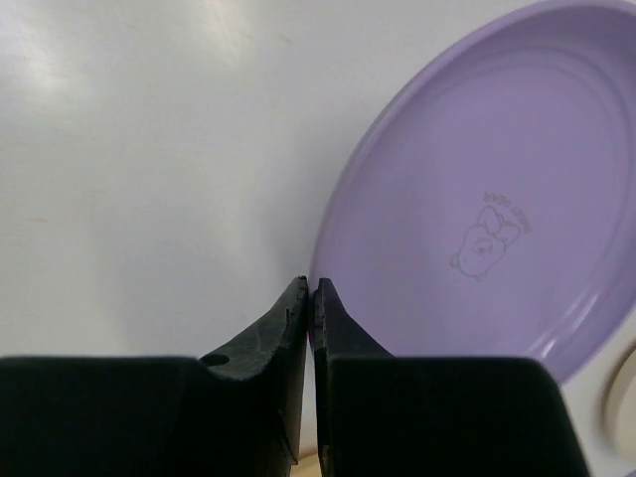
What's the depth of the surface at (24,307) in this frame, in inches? Close to 8.9 inches.
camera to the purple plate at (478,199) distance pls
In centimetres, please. It's 16.4 centimetres away.
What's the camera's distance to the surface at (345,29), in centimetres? The camera is 23.2 centimetres from the surface at (345,29).
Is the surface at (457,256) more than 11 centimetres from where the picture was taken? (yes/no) yes
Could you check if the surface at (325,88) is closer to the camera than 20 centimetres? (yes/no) no
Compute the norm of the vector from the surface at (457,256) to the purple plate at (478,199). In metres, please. Estimated: 0.027 metres.
